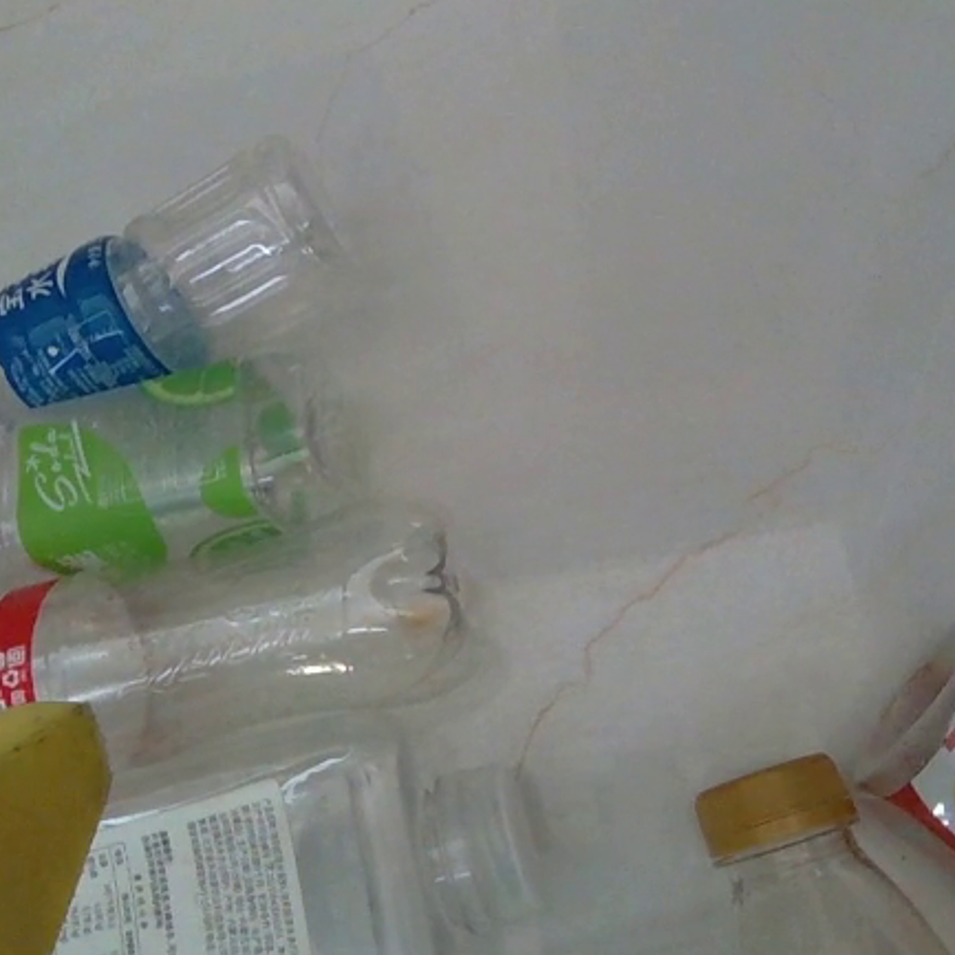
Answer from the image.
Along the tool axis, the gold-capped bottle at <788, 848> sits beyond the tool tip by 0.081 metres.
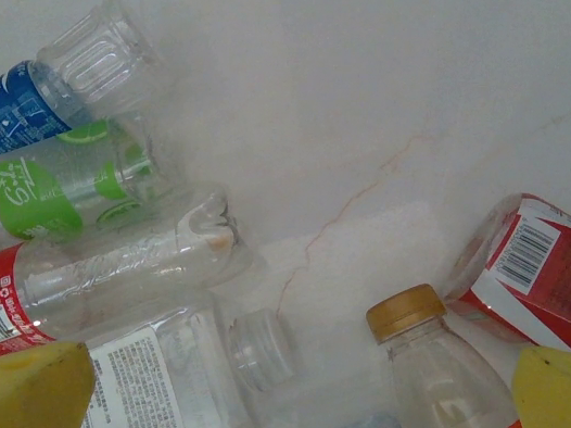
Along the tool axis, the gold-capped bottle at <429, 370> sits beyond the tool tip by 0.085 metres.
